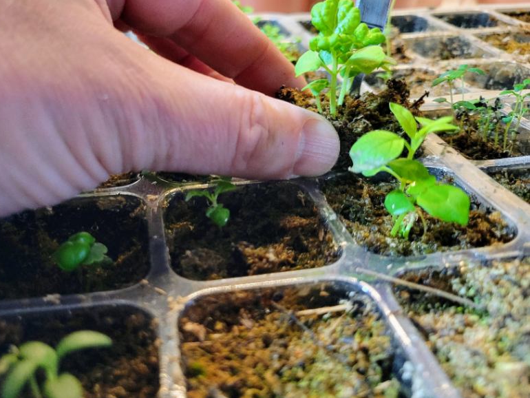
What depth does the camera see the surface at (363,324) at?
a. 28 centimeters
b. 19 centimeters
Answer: b.
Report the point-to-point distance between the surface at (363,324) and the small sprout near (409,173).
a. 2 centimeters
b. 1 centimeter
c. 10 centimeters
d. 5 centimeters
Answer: d.
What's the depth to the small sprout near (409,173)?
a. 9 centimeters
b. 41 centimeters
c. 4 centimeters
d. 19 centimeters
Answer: d.
